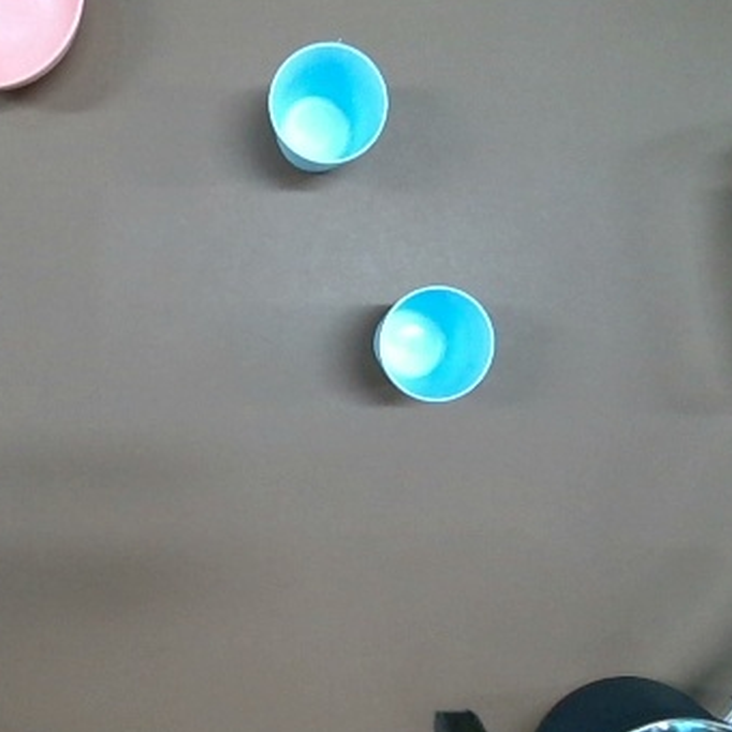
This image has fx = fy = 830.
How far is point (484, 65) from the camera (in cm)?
61.2
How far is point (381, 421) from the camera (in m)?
0.638
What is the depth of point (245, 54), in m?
0.610
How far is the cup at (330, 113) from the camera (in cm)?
58.5
